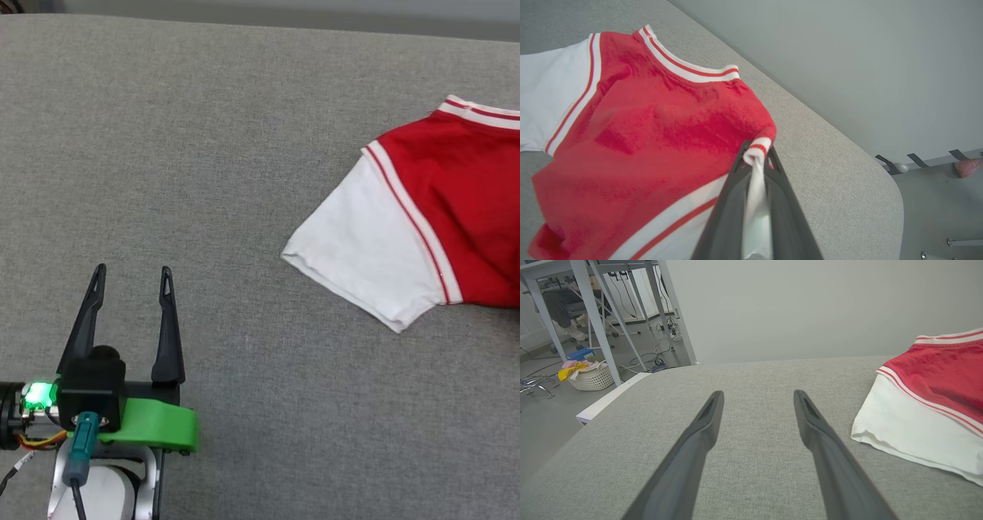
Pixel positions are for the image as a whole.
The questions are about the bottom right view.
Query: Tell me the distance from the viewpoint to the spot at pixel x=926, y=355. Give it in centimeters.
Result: 25.2 centimeters, roughly.
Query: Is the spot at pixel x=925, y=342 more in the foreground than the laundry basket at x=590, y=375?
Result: yes
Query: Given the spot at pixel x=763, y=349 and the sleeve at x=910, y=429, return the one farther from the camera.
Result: The spot at pixel x=763, y=349, I'd say.
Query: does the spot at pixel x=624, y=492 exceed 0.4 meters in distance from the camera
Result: no
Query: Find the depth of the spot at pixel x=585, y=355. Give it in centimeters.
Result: About 126.0 centimeters from the camera.
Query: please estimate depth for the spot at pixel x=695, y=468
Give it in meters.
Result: It's about 0.067 meters away.
